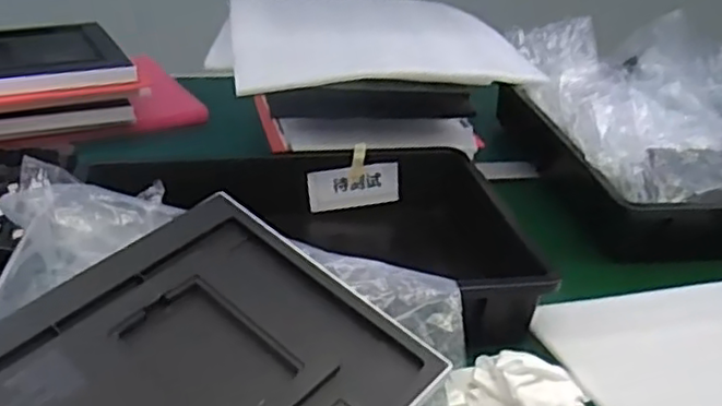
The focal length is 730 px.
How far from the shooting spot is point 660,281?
909mm

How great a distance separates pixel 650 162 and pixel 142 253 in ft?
1.798

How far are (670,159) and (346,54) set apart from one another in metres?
0.366

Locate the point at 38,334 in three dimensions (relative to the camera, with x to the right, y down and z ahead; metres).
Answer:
(-0.227, 0.093, 0.492)

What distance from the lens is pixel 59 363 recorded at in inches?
18.91

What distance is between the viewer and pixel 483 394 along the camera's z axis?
1.938ft

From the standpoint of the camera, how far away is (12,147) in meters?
0.840

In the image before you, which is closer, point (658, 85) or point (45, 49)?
point (658, 85)

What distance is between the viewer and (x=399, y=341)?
0.539 meters

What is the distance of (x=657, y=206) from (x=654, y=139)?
0.101 m

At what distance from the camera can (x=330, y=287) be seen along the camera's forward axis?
56.8 centimetres

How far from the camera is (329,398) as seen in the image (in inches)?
19.78

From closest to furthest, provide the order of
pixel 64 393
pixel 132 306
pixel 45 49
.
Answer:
pixel 64 393
pixel 132 306
pixel 45 49

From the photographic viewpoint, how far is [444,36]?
87.5 cm

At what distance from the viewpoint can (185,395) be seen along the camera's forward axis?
485mm

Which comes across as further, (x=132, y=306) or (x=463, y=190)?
(x=463, y=190)

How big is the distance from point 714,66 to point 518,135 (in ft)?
0.881

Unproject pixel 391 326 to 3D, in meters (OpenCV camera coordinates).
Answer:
(0.022, 0.094, 0.548)

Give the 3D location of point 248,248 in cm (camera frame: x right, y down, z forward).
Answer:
(-9.2, 3.8, 58.7)

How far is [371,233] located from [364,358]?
35.0 cm

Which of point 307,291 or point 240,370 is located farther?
point 307,291

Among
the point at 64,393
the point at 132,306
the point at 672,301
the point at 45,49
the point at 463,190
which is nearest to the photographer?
the point at 64,393

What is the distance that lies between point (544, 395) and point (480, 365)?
0.063m
